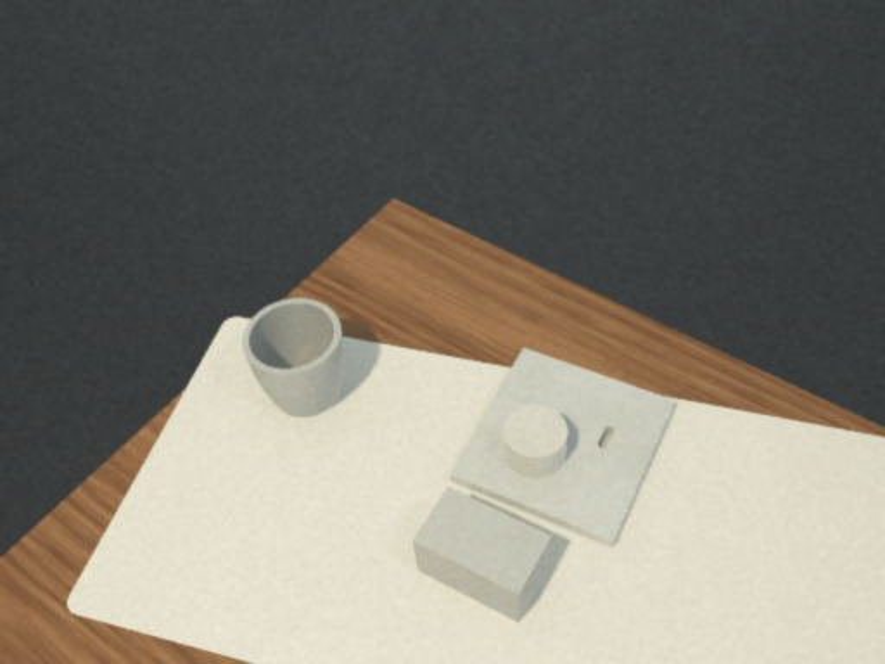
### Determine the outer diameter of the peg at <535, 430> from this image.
40 millimetres.

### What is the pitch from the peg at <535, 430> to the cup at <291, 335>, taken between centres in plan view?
167 millimetres.

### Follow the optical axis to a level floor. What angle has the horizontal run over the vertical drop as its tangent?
40°.

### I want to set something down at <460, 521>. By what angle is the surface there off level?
0°.

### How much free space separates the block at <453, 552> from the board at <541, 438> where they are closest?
23 millimetres.

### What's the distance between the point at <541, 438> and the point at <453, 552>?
95 millimetres.

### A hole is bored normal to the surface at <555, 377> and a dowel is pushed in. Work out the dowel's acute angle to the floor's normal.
0°.

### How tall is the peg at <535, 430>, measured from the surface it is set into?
24 millimetres.

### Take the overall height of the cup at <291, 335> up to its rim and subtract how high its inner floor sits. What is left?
57 millimetres.

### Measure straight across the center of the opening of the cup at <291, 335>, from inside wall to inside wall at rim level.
56 millimetres.

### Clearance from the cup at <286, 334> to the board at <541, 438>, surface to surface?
96 millimetres.

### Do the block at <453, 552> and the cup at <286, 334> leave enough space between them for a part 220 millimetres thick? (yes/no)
No.

